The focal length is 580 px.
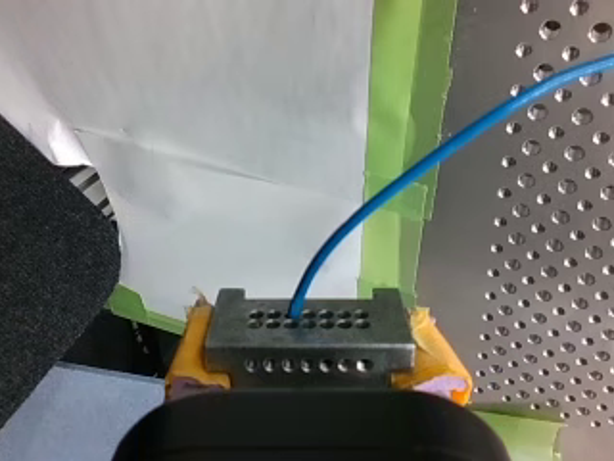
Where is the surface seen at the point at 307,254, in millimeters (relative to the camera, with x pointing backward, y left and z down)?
(-423, -1, 18)

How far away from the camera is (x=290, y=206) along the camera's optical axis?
405 mm

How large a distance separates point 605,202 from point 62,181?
431mm

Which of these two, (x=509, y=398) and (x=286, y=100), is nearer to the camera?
(x=286, y=100)

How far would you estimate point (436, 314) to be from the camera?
0.40 m

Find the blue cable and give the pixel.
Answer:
[467,133]

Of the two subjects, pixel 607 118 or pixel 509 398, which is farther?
pixel 509 398

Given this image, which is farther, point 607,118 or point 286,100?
point 286,100

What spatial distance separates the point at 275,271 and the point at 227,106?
5.42 inches

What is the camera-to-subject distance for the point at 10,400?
0.45 metres

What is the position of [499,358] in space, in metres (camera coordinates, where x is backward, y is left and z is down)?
(-0.403, -0.134, 0.089)

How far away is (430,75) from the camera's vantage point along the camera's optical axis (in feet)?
0.97

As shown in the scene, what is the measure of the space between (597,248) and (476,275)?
0.07m

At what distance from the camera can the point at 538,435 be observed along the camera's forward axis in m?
0.43

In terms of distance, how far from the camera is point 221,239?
46.8cm

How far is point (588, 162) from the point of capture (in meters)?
0.29

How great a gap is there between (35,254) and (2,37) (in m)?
0.17

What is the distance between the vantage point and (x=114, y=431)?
580 mm
